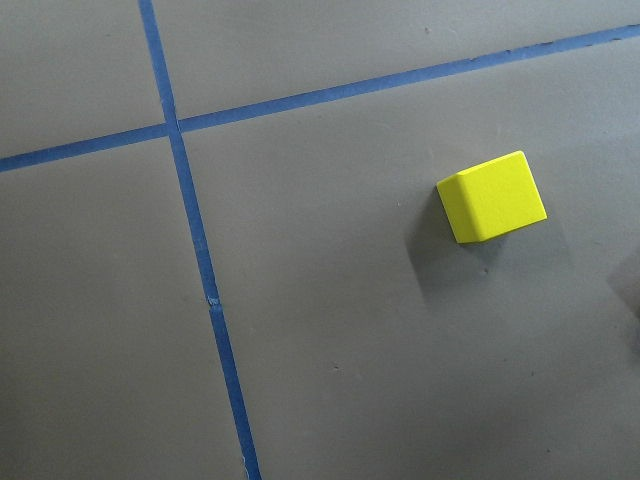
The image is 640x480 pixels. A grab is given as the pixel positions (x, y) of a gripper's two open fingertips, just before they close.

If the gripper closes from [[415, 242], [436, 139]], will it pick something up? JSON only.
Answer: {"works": false, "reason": "slips"}

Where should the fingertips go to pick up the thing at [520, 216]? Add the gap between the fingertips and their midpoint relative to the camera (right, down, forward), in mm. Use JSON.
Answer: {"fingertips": [[466, 153], [502, 249]], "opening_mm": 74, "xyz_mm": [119, -30, 338]}

